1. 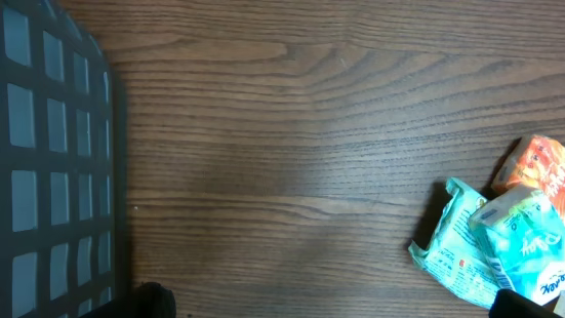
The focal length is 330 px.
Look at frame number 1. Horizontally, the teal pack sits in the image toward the right.
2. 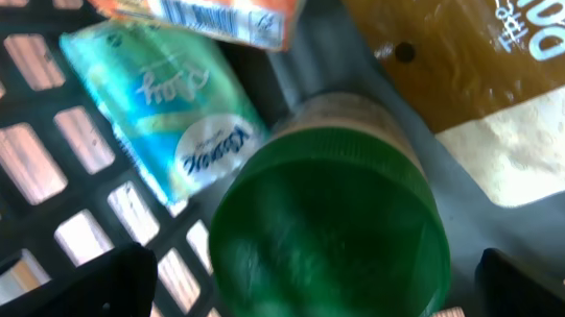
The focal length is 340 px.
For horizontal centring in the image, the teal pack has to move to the right.
